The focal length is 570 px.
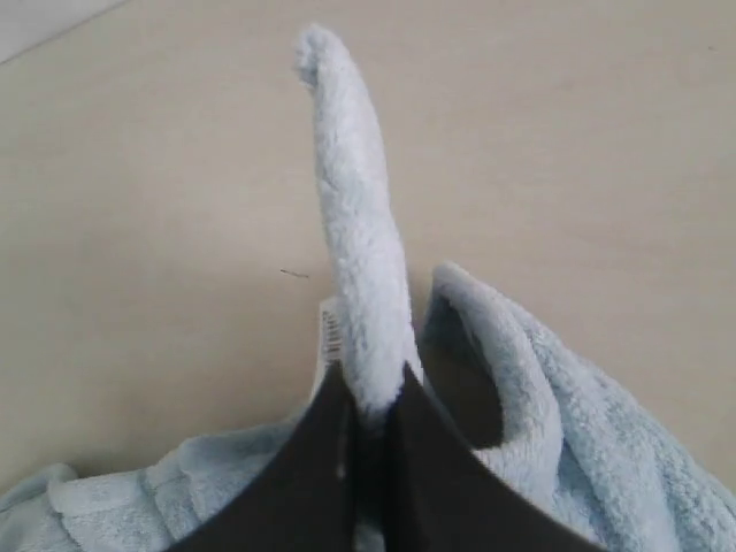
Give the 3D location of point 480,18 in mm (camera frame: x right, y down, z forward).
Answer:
(59, -120, 294)

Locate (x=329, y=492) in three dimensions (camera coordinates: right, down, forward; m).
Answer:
(-0.005, 0.030, 0.071)

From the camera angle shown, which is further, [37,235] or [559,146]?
[37,235]

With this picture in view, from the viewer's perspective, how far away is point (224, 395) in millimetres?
352

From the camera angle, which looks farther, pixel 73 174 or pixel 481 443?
pixel 73 174

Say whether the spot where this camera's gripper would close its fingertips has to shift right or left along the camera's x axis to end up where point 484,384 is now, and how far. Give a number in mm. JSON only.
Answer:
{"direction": "right", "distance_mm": 57}

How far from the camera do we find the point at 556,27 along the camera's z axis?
27.6 cm

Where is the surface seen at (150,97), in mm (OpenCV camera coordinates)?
(-156, -112, 413)

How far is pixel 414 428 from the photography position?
3.46 inches

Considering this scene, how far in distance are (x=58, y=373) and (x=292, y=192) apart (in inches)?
9.52

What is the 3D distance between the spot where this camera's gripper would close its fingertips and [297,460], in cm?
4.2

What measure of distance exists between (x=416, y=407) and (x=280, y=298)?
0.253 m

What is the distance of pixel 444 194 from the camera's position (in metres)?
0.294

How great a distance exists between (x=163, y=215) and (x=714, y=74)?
0.329 m

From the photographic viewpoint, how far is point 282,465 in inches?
3.08

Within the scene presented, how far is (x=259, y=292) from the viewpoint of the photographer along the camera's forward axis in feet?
1.141

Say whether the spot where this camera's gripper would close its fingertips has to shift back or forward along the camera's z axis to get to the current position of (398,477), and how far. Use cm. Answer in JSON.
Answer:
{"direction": "back", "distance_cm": 4.5}

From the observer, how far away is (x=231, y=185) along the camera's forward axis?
1.203 feet

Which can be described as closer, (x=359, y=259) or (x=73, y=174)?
(x=359, y=259)

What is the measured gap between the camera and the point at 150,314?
390mm

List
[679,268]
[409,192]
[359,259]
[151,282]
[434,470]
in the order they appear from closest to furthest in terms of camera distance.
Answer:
[434,470], [359,259], [679,268], [409,192], [151,282]

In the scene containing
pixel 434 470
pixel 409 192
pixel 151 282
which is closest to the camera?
pixel 434 470

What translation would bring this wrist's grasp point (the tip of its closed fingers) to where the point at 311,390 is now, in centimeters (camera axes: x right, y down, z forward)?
(-3.1, 4.7, 20.2)

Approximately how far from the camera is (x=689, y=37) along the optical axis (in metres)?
0.247

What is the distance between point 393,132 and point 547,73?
0.084 meters

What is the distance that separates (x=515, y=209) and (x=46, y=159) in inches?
15.22

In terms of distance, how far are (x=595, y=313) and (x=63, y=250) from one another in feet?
1.266
